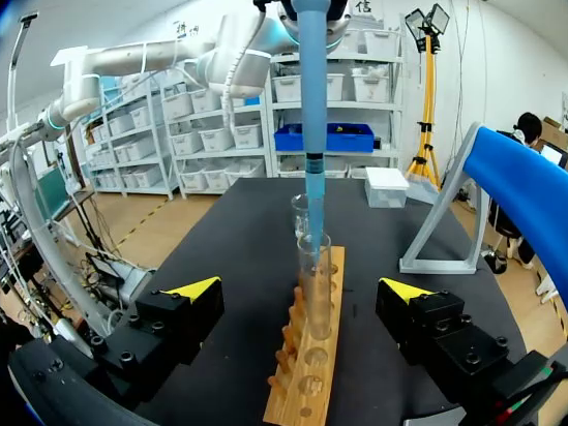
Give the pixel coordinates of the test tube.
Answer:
(318, 294)

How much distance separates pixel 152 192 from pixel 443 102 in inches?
145.57

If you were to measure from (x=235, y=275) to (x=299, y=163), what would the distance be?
1.954 m

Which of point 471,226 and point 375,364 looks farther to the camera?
point 471,226

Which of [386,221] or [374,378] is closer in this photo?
[374,378]

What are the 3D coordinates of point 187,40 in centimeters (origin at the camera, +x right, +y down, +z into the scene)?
(-29.3, -49.0, 43.9)

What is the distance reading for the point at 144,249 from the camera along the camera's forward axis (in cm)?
168.6

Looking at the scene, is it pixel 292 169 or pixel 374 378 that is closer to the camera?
pixel 374 378

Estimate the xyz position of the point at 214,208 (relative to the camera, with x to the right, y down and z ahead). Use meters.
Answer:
(-0.201, -0.013, 0.611)

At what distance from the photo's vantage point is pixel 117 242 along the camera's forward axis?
5.894ft

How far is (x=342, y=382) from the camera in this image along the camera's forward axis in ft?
0.664

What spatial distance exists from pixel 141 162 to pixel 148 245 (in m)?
1.302

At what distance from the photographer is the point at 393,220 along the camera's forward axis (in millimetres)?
479

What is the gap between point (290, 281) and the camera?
365 millimetres

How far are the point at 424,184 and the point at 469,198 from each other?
2112 mm

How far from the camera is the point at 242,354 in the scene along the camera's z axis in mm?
252

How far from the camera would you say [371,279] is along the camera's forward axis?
1.125 feet

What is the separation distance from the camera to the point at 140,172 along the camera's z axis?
256.3cm
